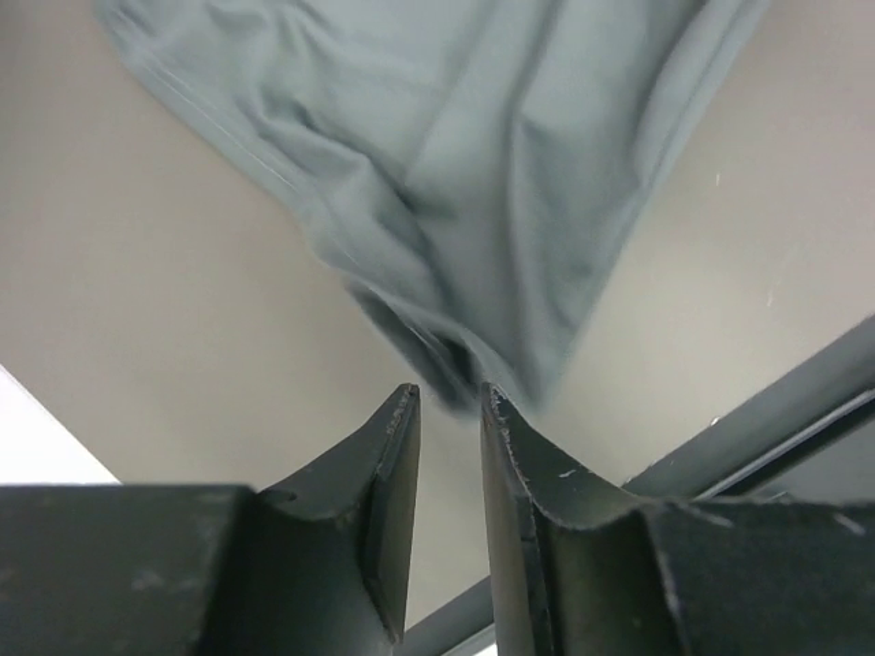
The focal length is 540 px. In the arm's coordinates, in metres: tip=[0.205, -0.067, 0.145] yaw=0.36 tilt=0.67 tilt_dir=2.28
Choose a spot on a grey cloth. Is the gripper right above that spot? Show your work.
Grey cloth: pixel (469, 153)
Going straight down, the gripper lands at: (519, 304)
Gap right in the picture ~ -0.024 m
Gap up in the picture ~ 0.074 m
Picture right, in the arm's axes = (cos(yaw), sin(yaw)) = (cos(0.36), sin(0.36)) = (0.936, 0.352)
Picture up, in the arm's axes = (-sin(yaw), cos(yaw)) = (-0.352, 0.936)
Move = gap right * picture right + gap up * picture up = -0.024 * (0.936, 0.352) + 0.074 * (-0.352, 0.936) = (-0.049, 0.061) m
Target = tip + move = (0.205, -0.067) + (-0.049, 0.061) = (0.156, -0.006) m
Length of the move = sqrt((-0.049)**2 + 0.061**2) = 0.078 m
Lined up (within 0.02 m)? 0.078 >= 0.02, so no
